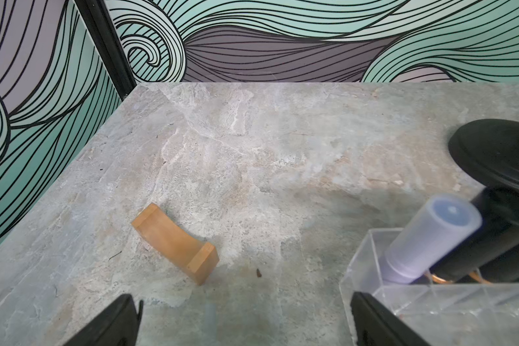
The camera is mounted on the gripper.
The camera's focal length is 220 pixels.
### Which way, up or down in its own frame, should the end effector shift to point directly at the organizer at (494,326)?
down

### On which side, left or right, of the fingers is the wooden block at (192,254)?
left

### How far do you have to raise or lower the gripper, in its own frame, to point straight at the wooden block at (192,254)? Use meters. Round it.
down: 0.04 meters

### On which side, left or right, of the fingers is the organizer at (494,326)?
right

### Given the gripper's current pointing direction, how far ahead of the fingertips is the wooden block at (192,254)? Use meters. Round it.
0.07 meters

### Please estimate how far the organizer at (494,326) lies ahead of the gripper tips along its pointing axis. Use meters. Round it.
0.03 meters

